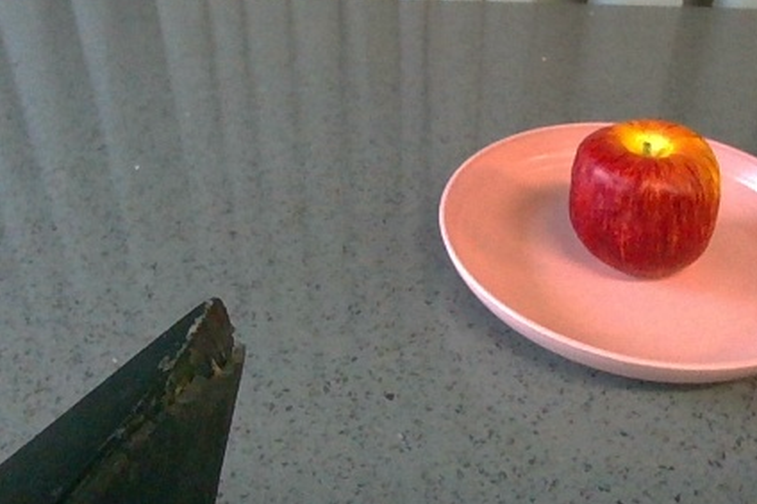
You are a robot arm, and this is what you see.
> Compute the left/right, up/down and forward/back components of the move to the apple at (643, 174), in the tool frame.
You'd move 2.8in to the right, 3.5in down and 7.2in forward.
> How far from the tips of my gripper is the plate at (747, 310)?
Around 10.1in to the plate at (747, 310).
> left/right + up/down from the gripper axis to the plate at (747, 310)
Shift 4.9in to the right and 5.9in down.
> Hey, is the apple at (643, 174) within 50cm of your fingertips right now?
yes
